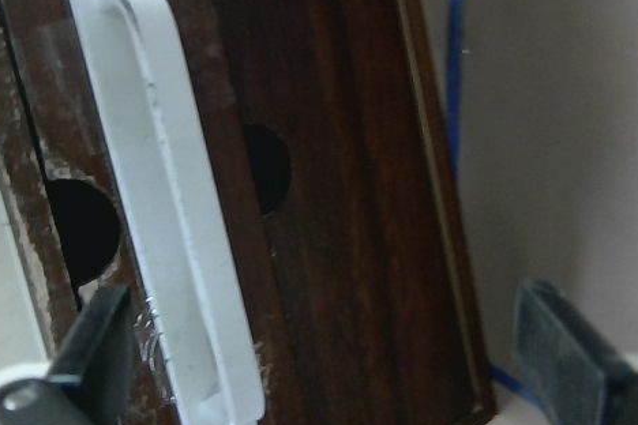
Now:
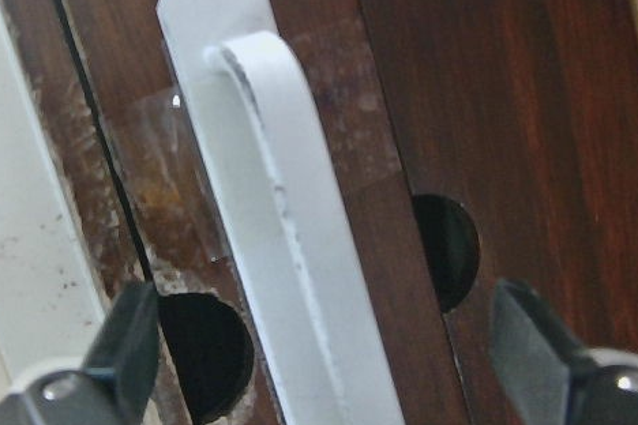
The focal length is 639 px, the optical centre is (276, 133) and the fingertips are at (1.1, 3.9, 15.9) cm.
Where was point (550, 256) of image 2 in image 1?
[341, 181]
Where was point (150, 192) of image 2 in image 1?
[46, 97]
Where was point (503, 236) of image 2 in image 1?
[308, 162]
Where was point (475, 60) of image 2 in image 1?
[289, 31]
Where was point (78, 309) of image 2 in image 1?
out of view
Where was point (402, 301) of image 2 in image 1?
[235, 201]
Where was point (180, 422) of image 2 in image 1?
[60, 279]
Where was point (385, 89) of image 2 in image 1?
[225, 43]
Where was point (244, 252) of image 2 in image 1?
[118, 148]
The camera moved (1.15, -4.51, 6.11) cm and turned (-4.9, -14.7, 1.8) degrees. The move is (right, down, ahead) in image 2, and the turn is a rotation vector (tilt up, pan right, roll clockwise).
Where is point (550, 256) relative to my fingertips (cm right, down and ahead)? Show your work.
Match in image 1: (341, 181)
Lens distortion: small
Corrected for the turn = (341, 181) rotated by (4.9, 14.7, -1.8) degrees = (515, 122)
Disparity in y = 122 − 256 = -134 px
Pixels from centre = 122 − 133 = -11 px
Depth = (focal length × move down − pixels from centre × move ahead) ÷ disparity = (639 × (-4.51) − (-11) × 6.11) ÷ (-134) = (-2881.89 − (-67.21)) ÷ (-134) = -2814.68 ÷ (-134) = 21.0 cm
Right of the camera = (x − centre x) × depth ÷ focal length = (550 − 276) × 21.0 ÷ 639 = 9.0 cm
Down from the camera = (y − centre y) × depth ÷ focal length = (256 − 133) × 21.0 ÷ 639 = 4.0 cm
Offset = (right, down, depth) − fingertips = (9.0, 4.0, 21.0) − (1.1, 3.9, 15.9) = (7.9, 0.1, 5.1) cm
Is that point where the fingertips would close? no
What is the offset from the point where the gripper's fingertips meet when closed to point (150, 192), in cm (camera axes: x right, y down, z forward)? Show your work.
Match in image 1: (46, 97)
Lens distortion: small
Corrected for the turn = (46, 97) rotated by (4.9, 14.7, -1.8) degrees = (216, 49)
Disparity in y = 49 − 192 = -143 px
Pixels from centre = 49 − 133 = -84 px
Depth = (focal length × move down − pixels from centre × move ahead) ÷ disparity = (639 × (-4.51) − (-84) × 6.11) ÷ (-143) = (-2881.89 − (-513.24)) ÷ (-143) = -2368.65 ÷ (-143) = 16.6 cm
Right of the camera = (x − centre x) × depth ÷ focal length = (150 − 276) × 16.6 ÷ 639 = -3.3 cm
Down from the camera = (y − centre y) × depth ÷ focal length = (192 − 133) × 16.6 ÷ 639 = 1.5 cm
Offset = (right, down, depth) − fingertips = (-3.3, 1.5, 16.6) − (1.1, 3.9, 15.9) = (-4.4, -2.4, 0.7) cm
Is that point where the fingertips would close? no
